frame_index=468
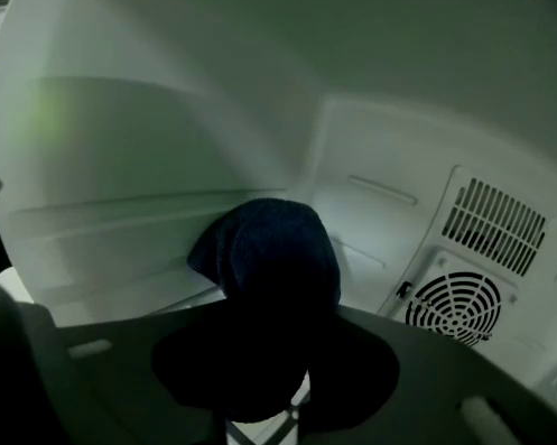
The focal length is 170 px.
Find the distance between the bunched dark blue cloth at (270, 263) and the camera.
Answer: 91 millimeters
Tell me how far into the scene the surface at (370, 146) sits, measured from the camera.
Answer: 112 millimeters
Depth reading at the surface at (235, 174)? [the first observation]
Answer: 98 millimeters
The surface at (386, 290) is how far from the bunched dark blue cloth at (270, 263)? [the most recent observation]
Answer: 110 millimeters
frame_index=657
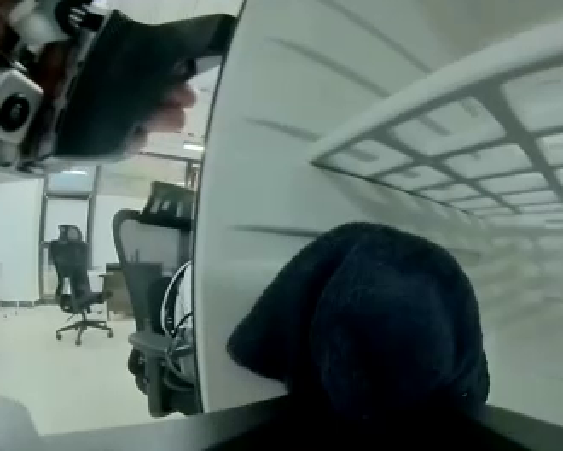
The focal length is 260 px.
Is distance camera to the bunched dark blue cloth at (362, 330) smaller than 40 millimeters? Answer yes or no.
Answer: no
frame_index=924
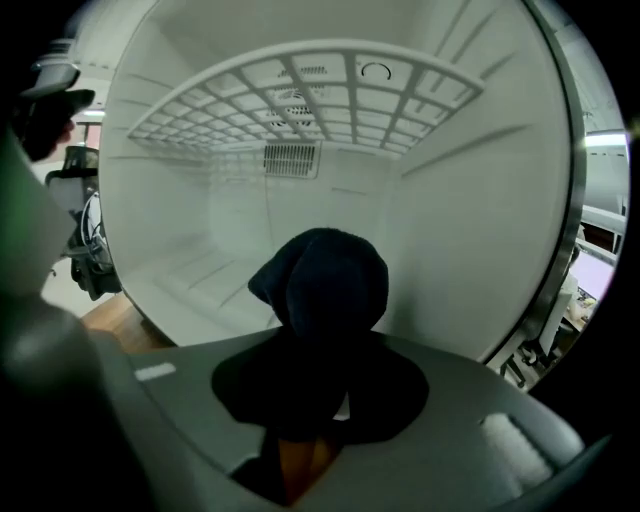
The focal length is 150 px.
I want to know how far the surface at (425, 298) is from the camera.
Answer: 84 millimeters
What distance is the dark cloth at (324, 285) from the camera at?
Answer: 79 millimeters
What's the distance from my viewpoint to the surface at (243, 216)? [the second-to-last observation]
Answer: 92 millimeters
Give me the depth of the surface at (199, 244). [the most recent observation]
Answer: 261 millimeters
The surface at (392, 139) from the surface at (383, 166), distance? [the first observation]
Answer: 21 millimeters
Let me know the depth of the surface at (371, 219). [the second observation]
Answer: 113 millimeters
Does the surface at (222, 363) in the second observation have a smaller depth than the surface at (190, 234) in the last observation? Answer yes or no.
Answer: yes
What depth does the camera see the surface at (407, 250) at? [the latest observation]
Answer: 125 millimeters
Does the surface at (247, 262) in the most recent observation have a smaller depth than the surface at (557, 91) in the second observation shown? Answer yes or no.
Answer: no
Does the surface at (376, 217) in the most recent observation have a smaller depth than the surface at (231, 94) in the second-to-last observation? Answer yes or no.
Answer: no
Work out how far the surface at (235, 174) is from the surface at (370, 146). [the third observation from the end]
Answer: 100 millimeters
